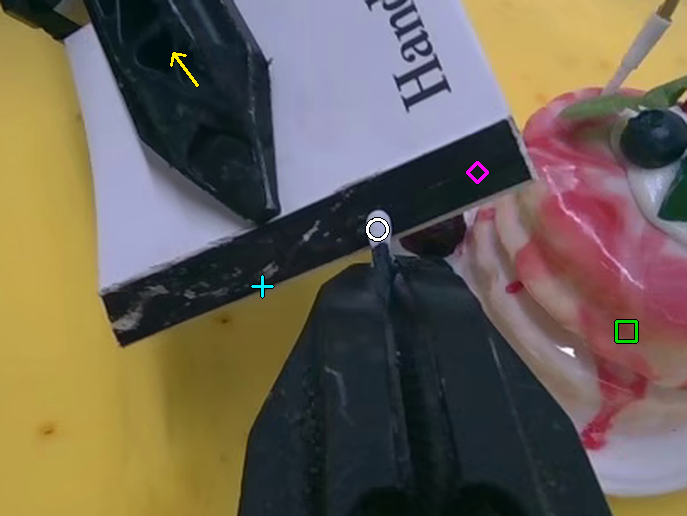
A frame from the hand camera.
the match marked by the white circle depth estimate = 11.1 cm
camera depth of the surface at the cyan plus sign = 12.3 cm
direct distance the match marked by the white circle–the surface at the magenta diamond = 2.0 cm
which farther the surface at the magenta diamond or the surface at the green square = The surface at the green square
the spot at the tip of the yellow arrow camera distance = 12.5 cm
